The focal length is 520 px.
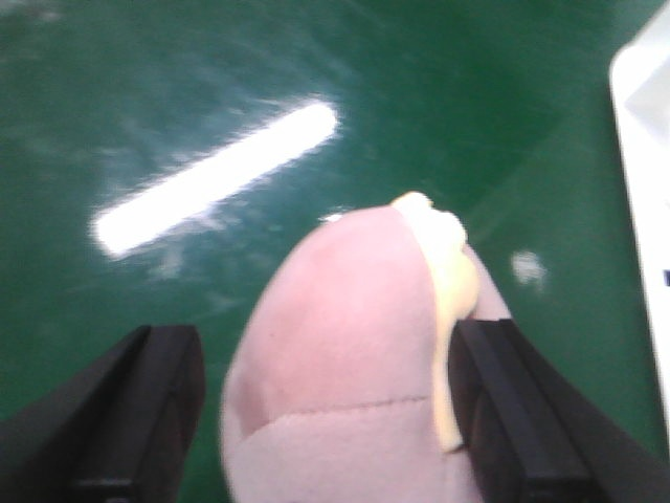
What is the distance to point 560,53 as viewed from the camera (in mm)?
234

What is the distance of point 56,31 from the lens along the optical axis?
22.4 centimetres

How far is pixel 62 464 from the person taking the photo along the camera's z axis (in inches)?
2.77

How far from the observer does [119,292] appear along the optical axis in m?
0.183

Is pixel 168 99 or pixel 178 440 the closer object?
pixel 178 440

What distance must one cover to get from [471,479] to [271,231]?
0.116 meters

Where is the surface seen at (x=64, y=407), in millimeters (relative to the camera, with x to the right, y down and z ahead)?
(-39, 27, 80)

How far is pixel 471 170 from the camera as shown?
8.24 inches

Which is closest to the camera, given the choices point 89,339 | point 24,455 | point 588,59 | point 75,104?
point 24,455

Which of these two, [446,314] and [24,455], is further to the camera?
[446,314]

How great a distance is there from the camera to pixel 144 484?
0.075 metres

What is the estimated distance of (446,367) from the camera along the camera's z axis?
0.112 meters

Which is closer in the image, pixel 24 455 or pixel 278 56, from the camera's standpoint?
pixel 24 455

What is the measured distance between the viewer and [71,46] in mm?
222

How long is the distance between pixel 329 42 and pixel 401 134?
0.181 ft

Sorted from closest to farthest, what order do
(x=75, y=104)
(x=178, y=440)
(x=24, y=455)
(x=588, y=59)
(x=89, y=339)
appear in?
(x=24, y=455) → (x=178, y=440) → (x=89, y=339) → (x=75, y=104) → (x=588, y=59)

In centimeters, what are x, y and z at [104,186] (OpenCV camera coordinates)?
(-8.2, -1.7, 19.8)

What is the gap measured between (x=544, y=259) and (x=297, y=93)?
4.66 inches

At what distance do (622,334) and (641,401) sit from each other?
0.023 metres

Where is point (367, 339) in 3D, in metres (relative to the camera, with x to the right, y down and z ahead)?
(0.009, 0.021, 0.100)

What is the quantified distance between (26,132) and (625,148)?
0.235 metres

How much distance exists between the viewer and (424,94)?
22.2 cm

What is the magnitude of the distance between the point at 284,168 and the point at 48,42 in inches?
4.59
